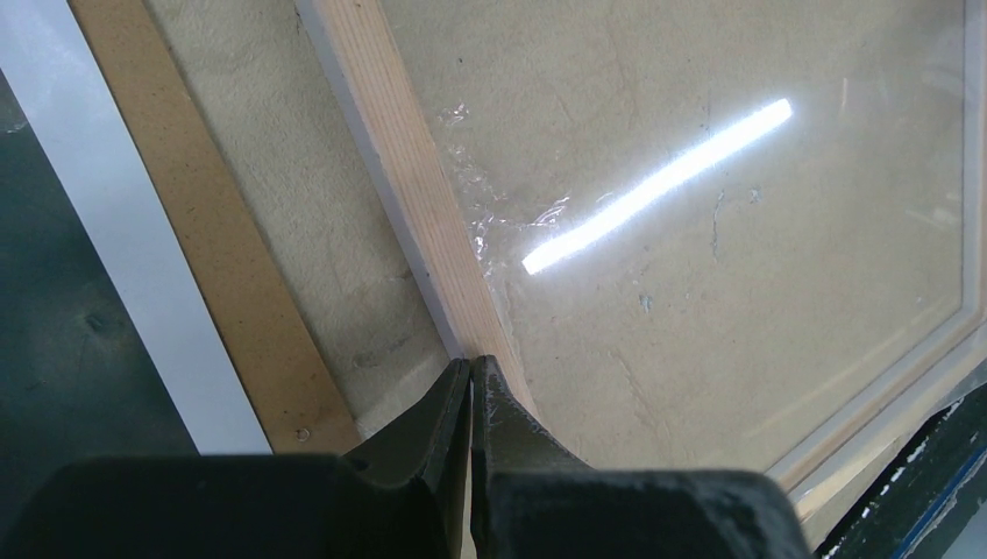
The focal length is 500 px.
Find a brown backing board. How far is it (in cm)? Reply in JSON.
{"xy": [296, 401], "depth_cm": 14.4}
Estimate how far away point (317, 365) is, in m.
0.144
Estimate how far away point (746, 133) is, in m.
0.206
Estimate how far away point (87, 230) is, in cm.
11.5
